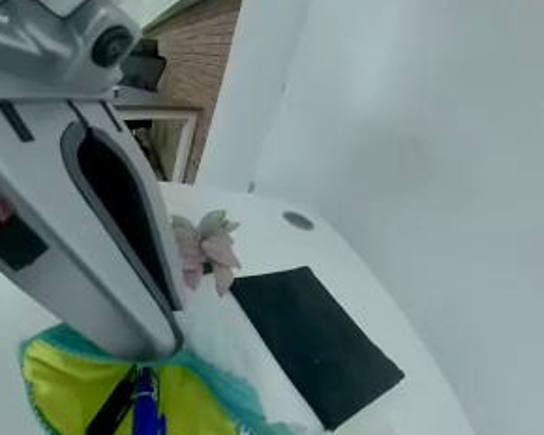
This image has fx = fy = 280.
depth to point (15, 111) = 74 millimeters
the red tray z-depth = no red tray in this image
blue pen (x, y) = (147, 434)
